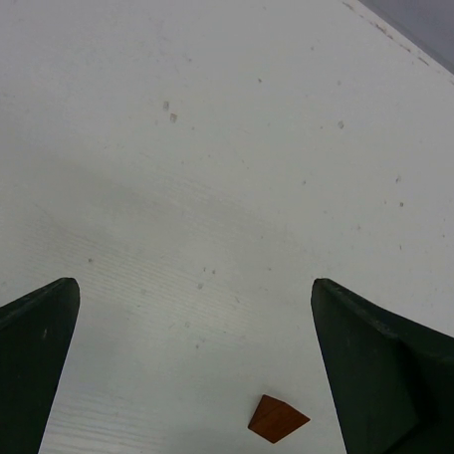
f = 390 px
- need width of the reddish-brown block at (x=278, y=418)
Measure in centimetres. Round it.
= 3
